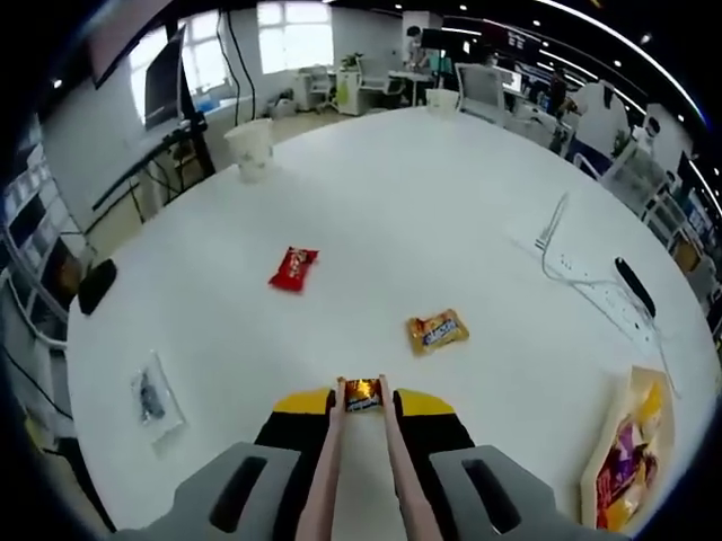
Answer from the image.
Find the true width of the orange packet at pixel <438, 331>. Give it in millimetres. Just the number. 23
